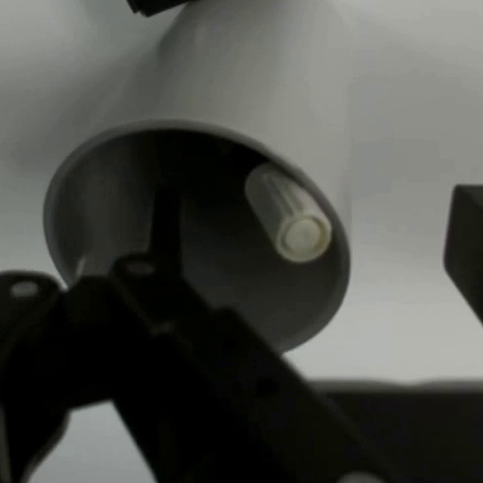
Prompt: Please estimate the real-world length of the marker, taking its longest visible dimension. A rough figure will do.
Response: Maybe 3 cm.

